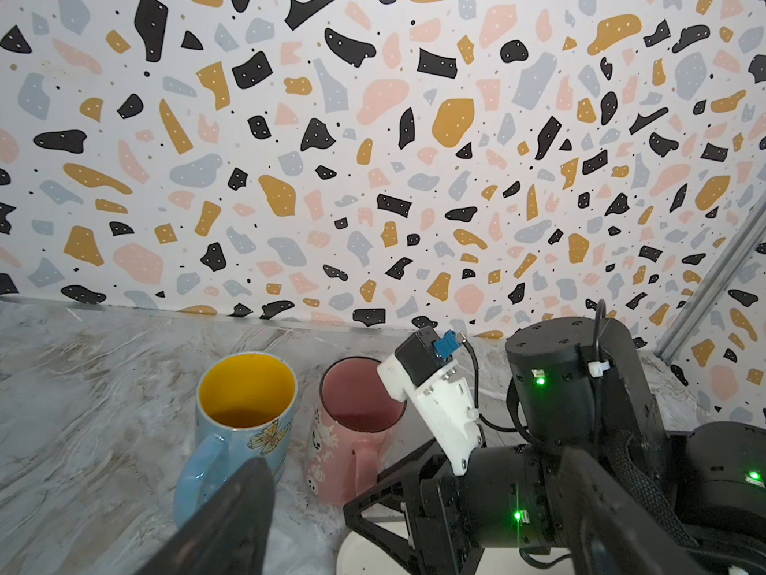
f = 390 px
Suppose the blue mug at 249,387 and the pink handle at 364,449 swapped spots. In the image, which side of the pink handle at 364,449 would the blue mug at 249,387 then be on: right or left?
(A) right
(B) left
(A)
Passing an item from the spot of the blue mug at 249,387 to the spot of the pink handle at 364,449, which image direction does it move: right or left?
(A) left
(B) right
(B)
